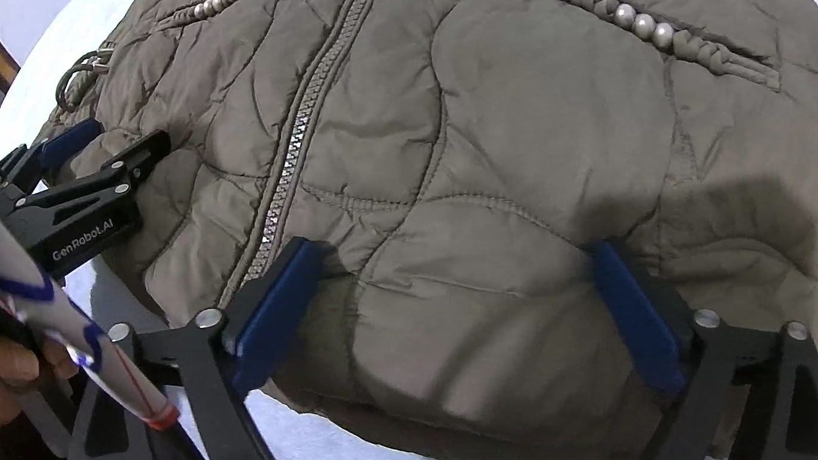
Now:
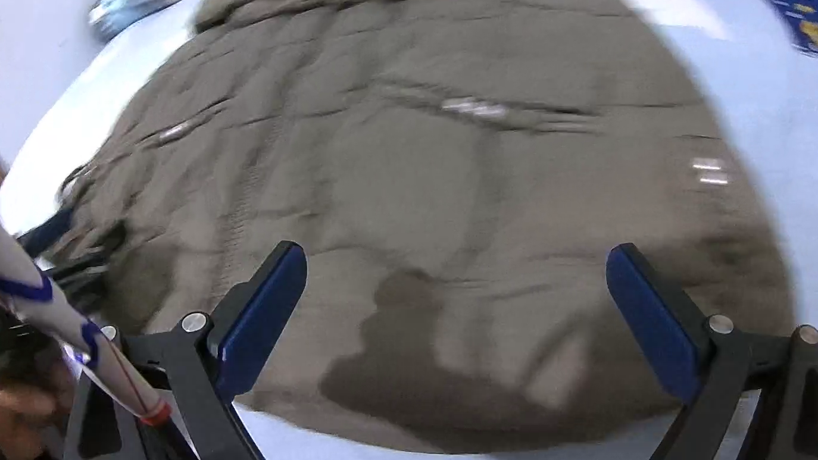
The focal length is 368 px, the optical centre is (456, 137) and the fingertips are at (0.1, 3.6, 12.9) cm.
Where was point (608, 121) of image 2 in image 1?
[782, 78]
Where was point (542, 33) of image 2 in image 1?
out of view
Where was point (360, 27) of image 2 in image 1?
out of view
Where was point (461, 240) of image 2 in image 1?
[651, 197]
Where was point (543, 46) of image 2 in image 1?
out of view
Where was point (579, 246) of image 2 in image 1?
[773, 231]
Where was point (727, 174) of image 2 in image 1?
out of view
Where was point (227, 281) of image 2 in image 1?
[274, 224]
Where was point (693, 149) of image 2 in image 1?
out of view
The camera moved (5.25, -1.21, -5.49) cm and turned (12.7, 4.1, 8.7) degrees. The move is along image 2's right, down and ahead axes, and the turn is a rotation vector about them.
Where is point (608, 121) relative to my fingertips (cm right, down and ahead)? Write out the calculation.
Same point in image 1: (782, 78)
Lens distortion: too large to triangulate
Depth by eye ≈ 17.9 cm
Right of the camera ≈ 7.9 cm
Down from the camera ≈ -0.8 cm
Offset = (right, down, depth) - fingertips = (7.9, -0.8, 17.9) - (0.1, 3.6, 12.9) = (7.8, -4.4, 5.0) cm
Between the fingers? no
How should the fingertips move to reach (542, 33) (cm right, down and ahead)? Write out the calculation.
Same point in image 1: out of view, so can't triangulate
Depth by eye ≈ 24.4 cm
Right of the camera ≈ 6.0 cm
Down from the camera ≈ -7.3 cm
Offset = (right, down, depth) - fingertips = (6.0, -7.3, 24.4) - (0.1, 3.6, 12.9) = (5.9, -10.9, 11.5) cm
Between the fingers? no
